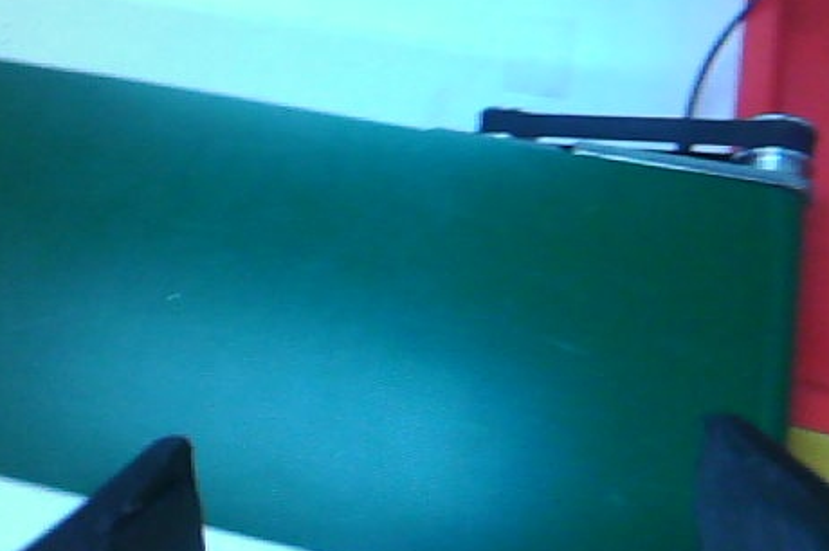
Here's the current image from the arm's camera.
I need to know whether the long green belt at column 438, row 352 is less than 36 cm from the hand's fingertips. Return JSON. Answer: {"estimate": true}
